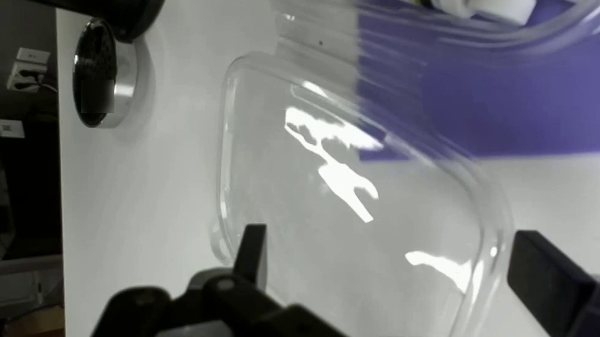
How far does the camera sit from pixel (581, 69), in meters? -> 0.164
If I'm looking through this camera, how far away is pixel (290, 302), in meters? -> 0.270
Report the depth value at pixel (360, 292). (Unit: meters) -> 0.234
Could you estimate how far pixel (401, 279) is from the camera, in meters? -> 0.216
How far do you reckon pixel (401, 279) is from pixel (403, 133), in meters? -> 0.070
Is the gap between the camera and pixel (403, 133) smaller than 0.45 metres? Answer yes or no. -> Yes.
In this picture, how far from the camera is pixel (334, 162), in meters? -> 0.246
